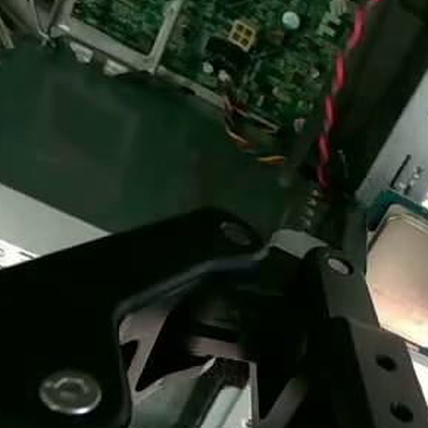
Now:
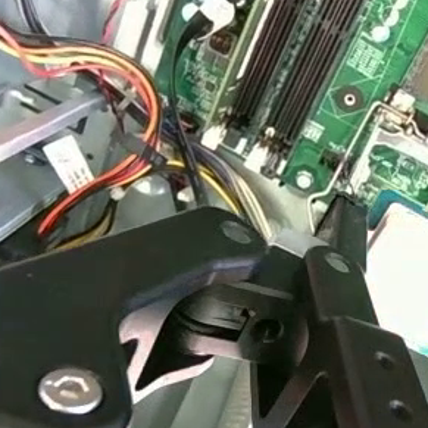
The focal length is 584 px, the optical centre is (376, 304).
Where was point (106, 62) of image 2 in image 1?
out of view
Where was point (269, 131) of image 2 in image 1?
out of view
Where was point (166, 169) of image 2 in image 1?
out of view
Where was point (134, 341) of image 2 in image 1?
on the gripper
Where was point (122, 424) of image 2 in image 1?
on the gripper
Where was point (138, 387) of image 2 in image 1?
on the gripper
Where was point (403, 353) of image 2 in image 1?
on the gripper
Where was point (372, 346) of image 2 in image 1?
on the gripper
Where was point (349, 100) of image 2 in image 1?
out of view
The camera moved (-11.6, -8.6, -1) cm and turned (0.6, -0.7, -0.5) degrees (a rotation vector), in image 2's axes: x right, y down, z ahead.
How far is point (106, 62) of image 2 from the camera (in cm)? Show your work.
In image 1: out of view, so can't triangulate
Depth by eye ≈ 22.2 cm
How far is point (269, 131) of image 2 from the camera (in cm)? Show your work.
In image 1: out of view, so can't triangulate
Depth by eye ≈ 26.3 cm
